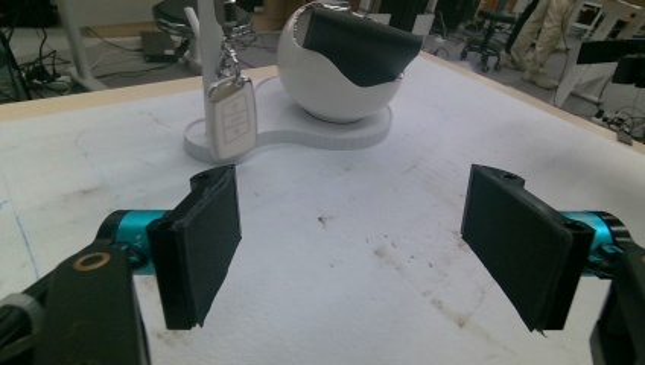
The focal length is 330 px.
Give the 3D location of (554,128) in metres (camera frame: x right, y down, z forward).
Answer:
(0.348, -0.081, 0.492)

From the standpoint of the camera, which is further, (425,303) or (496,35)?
(496,35)

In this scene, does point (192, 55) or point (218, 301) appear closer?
point (218, 301)

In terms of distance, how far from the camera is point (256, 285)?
0.208 meters

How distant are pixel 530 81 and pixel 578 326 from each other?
11.322 ft

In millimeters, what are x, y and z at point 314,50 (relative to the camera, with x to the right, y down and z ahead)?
(-8, -117, 293)

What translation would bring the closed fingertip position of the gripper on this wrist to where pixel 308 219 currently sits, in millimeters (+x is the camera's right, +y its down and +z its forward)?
(-21, 22, 146)

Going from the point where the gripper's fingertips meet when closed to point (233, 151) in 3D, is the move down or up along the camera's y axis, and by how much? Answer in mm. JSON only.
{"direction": "up", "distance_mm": 34}

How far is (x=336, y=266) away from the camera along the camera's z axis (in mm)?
230

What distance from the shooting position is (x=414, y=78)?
21.98 inches

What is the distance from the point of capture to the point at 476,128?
44.2 cm

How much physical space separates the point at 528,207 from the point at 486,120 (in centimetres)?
44.0

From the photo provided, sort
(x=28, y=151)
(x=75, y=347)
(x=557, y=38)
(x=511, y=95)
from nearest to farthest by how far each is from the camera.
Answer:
(x=75, y=347)
(x=28, y=151)
(x=511, y=95)
(x=557, y=38)

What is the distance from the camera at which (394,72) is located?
1.018 ft

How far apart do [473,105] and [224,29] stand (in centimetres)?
39.9

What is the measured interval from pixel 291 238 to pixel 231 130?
0.338 ft

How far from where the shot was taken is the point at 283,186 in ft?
0.937

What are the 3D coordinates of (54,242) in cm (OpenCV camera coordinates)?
(-17.0, 3.8, 20.7)

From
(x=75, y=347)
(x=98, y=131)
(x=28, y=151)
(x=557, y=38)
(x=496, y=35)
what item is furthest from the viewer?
(x=496, y=35)

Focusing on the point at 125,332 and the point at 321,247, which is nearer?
the point at 125,332

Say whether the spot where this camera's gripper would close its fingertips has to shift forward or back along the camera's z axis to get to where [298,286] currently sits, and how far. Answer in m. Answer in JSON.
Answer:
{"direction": "forward", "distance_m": 0.099}

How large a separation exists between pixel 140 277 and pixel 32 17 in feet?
8.431

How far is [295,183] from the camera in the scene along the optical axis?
0.957ft

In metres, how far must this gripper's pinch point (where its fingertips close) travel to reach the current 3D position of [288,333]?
0.112

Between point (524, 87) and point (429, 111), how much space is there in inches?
116.48

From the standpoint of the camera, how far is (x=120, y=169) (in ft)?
0.883

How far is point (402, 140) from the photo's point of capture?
1.257 ft
